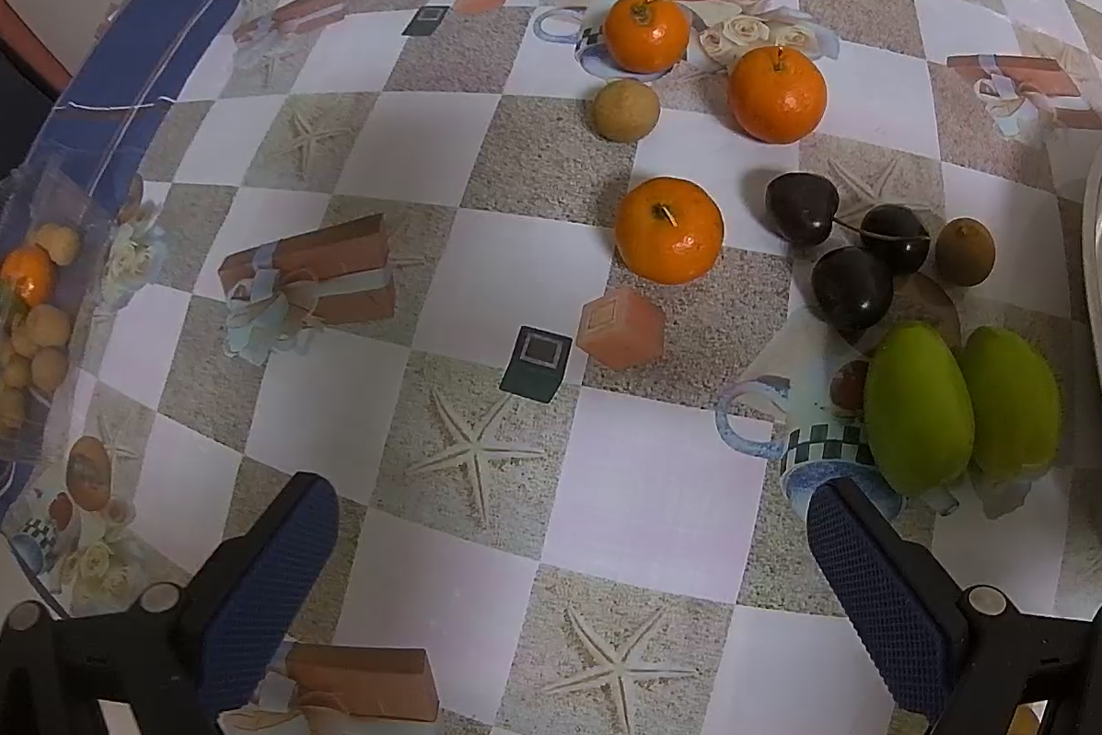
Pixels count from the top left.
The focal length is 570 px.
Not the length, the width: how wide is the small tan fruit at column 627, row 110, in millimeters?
26 millimeters
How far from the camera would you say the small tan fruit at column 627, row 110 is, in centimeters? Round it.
21 centimeters
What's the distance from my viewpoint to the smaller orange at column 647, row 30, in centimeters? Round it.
21 centimeters
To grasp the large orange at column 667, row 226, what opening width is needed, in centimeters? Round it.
4 centimeters
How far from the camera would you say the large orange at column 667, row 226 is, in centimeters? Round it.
18 centimeters
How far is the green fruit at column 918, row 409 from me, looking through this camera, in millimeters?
143 millimeters
